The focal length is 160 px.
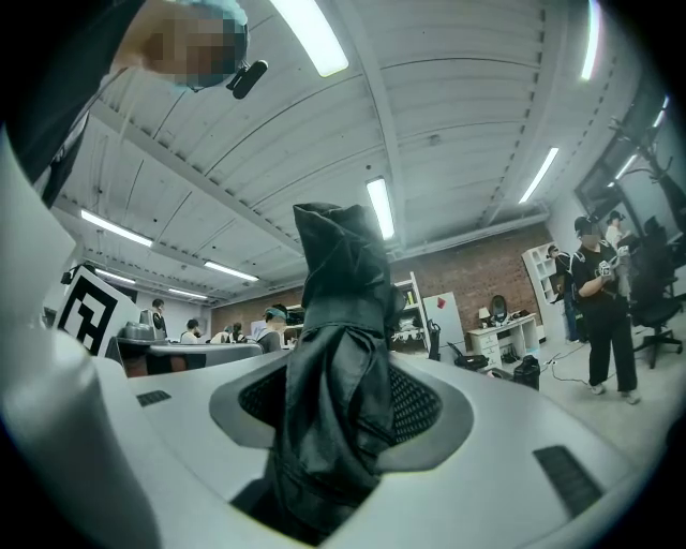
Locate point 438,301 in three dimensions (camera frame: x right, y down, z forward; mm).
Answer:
(1603, 479, 2467)

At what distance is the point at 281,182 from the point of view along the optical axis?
1.752 meters

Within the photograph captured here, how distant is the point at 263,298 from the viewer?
4.805 m

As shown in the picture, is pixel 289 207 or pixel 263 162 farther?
pixel 289 207

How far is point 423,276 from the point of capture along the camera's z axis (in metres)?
3.262

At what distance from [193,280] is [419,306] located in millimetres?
5925

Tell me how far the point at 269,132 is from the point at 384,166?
1.305 meters

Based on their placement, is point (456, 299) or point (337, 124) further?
point (456, 299)

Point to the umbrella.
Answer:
[337,353]

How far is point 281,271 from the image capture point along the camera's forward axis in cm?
417.3

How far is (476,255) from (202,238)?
5.429 meters

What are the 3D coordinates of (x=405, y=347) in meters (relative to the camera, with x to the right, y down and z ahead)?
(1.231, 1.470, 2.913)

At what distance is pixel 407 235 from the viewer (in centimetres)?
318.2

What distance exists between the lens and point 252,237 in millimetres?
2635

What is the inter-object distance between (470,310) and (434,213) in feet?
6.622

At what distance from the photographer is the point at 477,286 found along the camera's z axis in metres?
2.758

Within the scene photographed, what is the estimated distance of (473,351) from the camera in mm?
2421

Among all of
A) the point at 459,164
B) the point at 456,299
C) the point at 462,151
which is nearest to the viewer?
the point at 462,151
